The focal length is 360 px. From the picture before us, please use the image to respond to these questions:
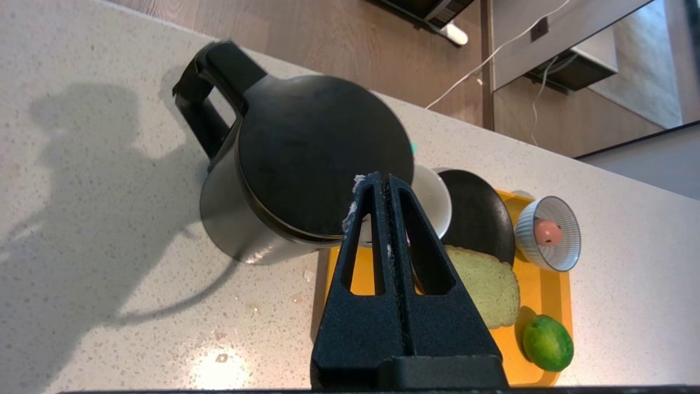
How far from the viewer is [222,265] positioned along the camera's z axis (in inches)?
15.08

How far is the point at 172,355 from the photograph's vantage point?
1.131ft

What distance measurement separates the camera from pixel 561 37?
1.499 metres

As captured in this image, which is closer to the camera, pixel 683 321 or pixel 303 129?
pixel 303 129

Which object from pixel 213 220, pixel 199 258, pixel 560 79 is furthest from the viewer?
pixel 560 79

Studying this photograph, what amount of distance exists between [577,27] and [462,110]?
0.564m

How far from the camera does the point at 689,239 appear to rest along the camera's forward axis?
2.730 ft

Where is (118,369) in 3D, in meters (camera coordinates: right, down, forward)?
(-0.216, 0.158, 0.324)

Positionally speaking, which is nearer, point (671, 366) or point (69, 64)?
point (69, 64)

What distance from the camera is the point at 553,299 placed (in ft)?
1.849

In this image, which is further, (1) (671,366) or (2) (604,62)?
(2) (604,62)

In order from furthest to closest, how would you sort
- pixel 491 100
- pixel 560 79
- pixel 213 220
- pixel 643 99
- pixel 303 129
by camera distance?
pixel 643 99 > pixel 560 79 > pixel 491 100 > pixel 213 220 > pixel 303 129

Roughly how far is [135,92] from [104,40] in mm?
63

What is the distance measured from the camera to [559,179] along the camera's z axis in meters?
0.658

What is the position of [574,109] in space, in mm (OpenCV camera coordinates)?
(1401, -568, 2183)

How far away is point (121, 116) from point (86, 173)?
0.224 feet

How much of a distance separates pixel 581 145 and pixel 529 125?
1.513 feet

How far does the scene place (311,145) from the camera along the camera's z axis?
0.240 metres

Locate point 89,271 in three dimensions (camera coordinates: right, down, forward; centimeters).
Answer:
(-24.6, 6.7, 32.9)

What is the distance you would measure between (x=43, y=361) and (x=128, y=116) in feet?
0.790

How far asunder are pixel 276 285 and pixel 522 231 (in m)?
0.370

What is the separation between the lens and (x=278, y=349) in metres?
0.390

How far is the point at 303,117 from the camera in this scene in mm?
244
